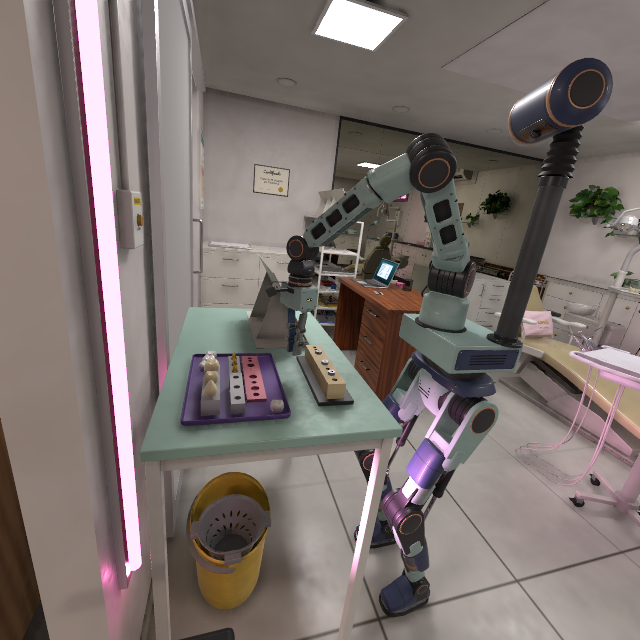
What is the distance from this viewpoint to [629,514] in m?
1.614

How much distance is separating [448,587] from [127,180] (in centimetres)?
170.7

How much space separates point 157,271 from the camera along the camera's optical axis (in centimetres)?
97.1

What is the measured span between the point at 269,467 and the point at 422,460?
103.3 cm

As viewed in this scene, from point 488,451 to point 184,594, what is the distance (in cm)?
181.4

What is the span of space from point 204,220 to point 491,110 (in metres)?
2.921

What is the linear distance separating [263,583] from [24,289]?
1.277m

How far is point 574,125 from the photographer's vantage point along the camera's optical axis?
656mm

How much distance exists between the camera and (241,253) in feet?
10.292

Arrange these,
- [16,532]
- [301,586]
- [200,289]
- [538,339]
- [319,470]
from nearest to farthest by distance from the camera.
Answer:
1. [16,532]
2. [301,586]
3. [319,470]
4. [538,339]
5. [200,289]

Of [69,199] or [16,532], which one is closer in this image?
[69,199]

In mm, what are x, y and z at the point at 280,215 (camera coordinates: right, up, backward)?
(-447, 1183, -3663)

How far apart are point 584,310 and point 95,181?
3703 mm

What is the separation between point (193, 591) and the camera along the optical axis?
114.3 cm

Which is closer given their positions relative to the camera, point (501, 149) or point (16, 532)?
point (16, 532)

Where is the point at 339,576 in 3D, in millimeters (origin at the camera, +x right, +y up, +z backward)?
(75, -987, -1246)

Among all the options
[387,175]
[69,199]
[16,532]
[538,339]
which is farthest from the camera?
[538,339]

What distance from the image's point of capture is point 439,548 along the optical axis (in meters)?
1.401

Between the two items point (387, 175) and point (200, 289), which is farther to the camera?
point (200, 289)

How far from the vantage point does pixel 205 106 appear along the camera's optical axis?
10.322 ft

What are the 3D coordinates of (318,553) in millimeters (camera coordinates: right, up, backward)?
(-6, -953, -1321)

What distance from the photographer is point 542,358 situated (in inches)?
101.53

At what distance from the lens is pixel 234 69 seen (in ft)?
8.604
